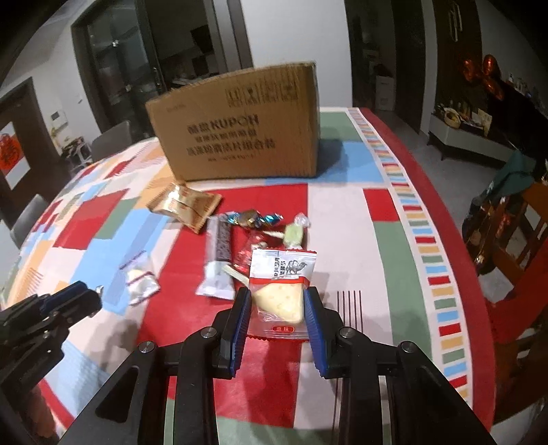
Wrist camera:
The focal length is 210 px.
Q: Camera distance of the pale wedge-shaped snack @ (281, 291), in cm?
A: 12.5 cm
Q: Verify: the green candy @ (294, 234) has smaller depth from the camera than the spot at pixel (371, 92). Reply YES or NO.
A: YES
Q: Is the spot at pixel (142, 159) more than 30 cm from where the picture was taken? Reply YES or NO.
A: YES
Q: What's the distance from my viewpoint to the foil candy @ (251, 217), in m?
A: 0.216 m
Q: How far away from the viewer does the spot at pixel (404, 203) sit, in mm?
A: 225 mm
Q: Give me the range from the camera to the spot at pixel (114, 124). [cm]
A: 137.6 cm
